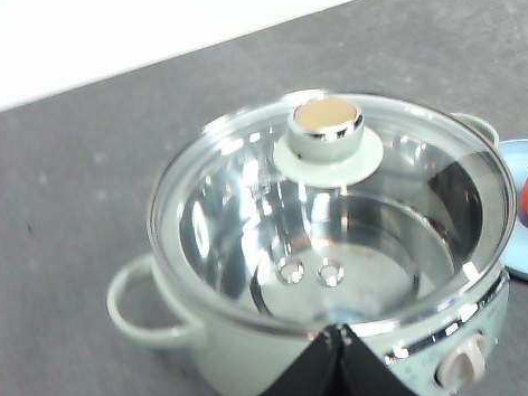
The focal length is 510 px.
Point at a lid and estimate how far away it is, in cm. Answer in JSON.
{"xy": [304, 254], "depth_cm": 42.5}
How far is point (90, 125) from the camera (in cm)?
66.0
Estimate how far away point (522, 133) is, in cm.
59.8
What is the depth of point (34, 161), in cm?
61.4
